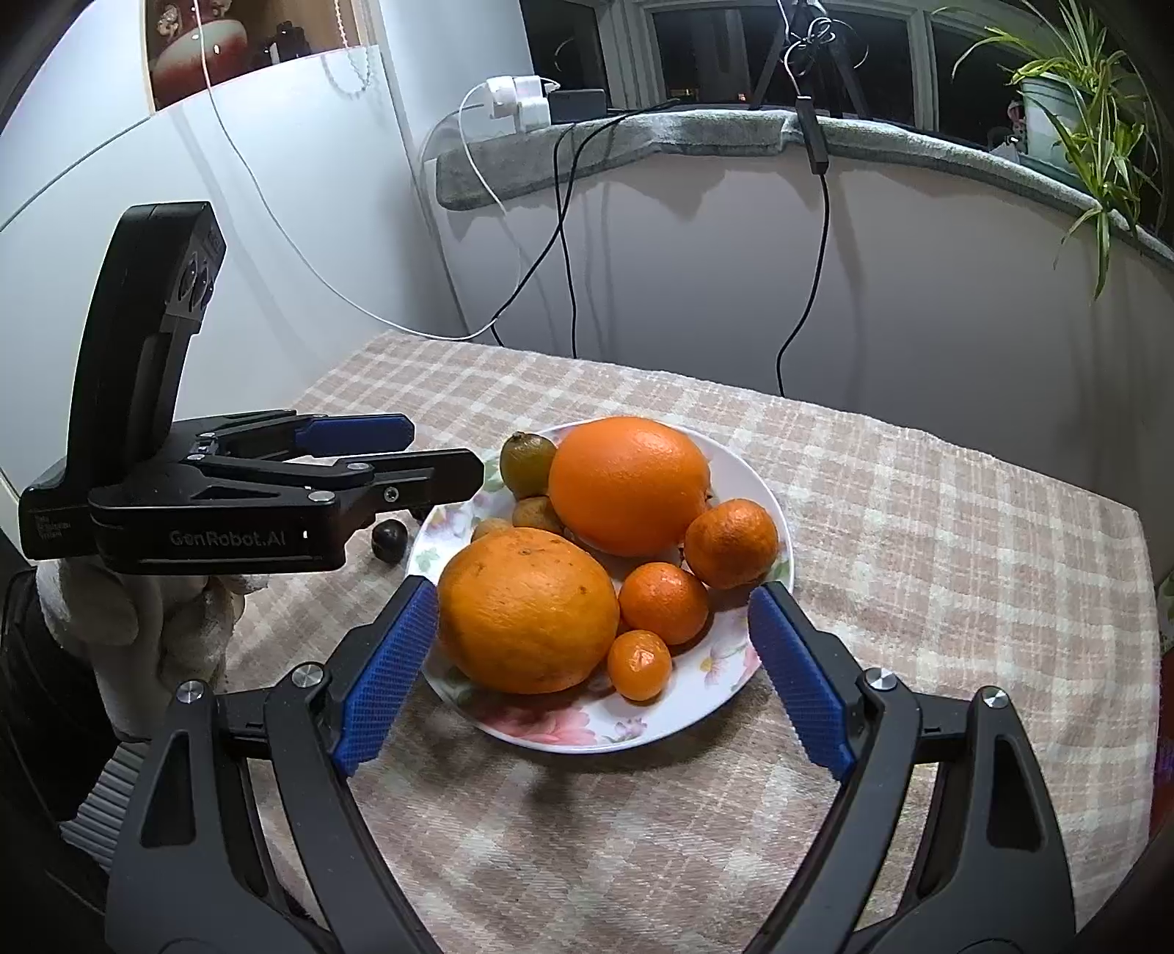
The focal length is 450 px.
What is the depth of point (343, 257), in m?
0.448
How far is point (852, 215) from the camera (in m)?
0.297
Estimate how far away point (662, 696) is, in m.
0.153
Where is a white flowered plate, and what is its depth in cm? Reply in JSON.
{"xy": [588, 717], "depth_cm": 15.1}
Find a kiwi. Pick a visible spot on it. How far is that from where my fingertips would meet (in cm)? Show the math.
Where the fingertips would meet: at (593, 588), depth ≈ 12.9 cm
Kiwi: at (527, 455), depth ≈ 22.5 cm
Ahead = object depth − fingertip depth = 22.5 − 12.9 = 9.6 cm
Right of the fingertips ≈ -3.2 cm
Down from the fingertips ≈ -4.1 cm
Total distance = √(ahead² + right² + down²) = √(9.6² + (-3.2)² + (-4.1)²) = 10.9 cm
